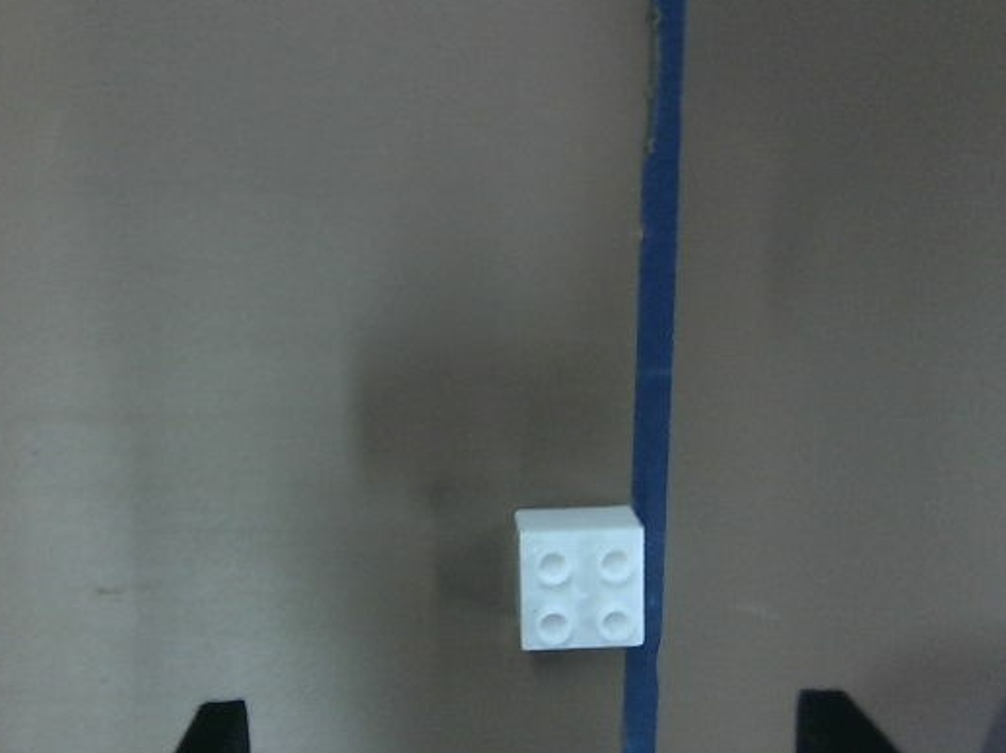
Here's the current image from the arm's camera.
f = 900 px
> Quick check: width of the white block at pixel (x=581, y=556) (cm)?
roughly 3.2 centimeters
